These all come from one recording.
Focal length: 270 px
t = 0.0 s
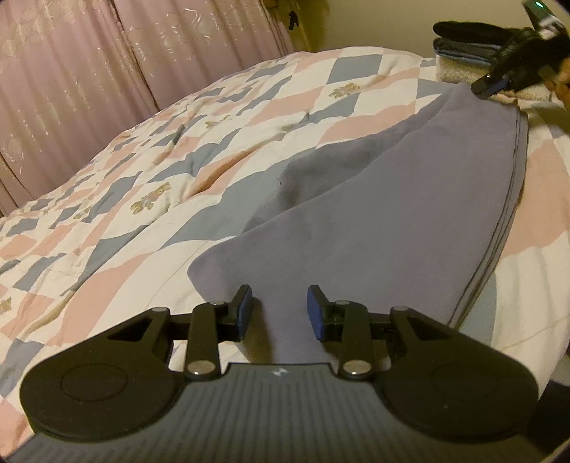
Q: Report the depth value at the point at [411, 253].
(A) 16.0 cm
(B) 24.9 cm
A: A
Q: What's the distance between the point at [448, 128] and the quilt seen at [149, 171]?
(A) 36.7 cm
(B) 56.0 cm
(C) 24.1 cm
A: B
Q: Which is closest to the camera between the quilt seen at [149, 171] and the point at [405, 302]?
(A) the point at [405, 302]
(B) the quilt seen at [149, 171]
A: A
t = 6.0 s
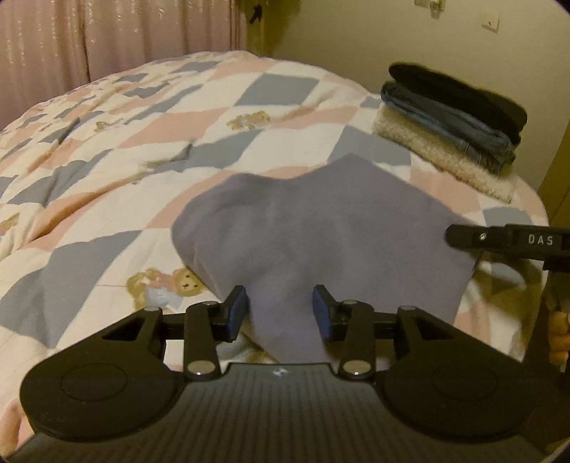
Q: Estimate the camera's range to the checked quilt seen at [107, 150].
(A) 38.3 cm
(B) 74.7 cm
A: A
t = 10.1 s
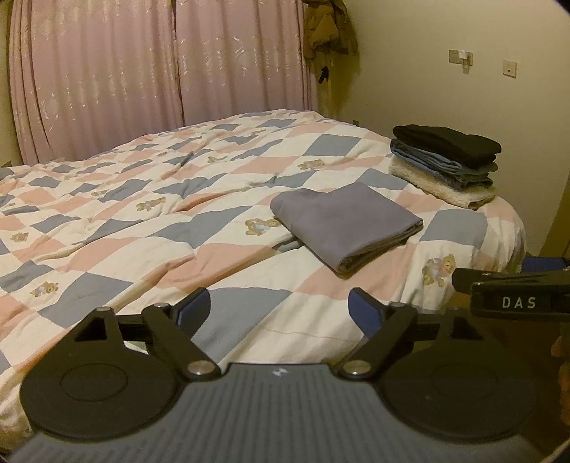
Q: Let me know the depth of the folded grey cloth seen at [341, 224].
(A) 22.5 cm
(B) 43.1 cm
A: B
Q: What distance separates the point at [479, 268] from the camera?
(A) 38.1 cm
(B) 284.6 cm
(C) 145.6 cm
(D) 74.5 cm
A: A
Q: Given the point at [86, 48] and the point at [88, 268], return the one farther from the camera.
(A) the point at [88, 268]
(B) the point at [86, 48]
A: B
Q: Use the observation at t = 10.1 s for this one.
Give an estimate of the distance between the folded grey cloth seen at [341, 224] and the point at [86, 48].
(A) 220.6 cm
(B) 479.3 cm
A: A
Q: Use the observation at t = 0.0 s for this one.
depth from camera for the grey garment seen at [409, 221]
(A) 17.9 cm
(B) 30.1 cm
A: A
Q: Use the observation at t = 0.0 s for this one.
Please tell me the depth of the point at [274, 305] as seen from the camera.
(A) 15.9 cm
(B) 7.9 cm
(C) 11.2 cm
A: A
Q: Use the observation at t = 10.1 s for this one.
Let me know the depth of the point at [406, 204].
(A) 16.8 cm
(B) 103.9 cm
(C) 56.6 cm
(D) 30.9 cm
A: C
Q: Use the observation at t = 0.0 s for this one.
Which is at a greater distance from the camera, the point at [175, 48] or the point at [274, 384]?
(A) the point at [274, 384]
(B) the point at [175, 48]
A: B
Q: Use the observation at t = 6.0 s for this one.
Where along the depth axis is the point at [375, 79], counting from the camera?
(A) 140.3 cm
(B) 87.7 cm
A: A
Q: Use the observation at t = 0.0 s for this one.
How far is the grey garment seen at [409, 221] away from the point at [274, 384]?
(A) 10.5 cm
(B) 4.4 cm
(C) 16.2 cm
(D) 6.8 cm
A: C
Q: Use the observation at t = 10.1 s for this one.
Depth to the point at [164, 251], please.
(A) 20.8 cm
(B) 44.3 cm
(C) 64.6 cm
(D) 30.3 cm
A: B
